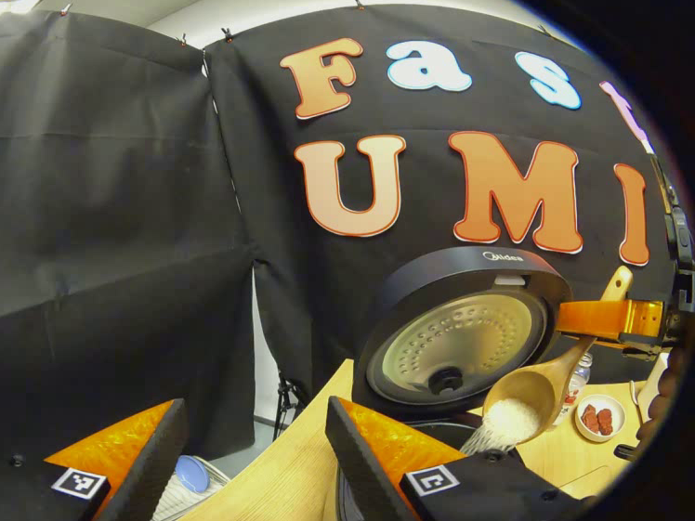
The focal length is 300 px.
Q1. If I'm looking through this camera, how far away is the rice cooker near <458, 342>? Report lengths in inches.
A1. 11.8

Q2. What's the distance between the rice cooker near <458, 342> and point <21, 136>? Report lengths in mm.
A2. 854

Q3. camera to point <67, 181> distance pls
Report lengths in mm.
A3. 397

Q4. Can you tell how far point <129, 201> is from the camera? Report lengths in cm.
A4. 56.3

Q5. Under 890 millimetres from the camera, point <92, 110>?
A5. yes

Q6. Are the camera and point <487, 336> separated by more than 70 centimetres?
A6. no

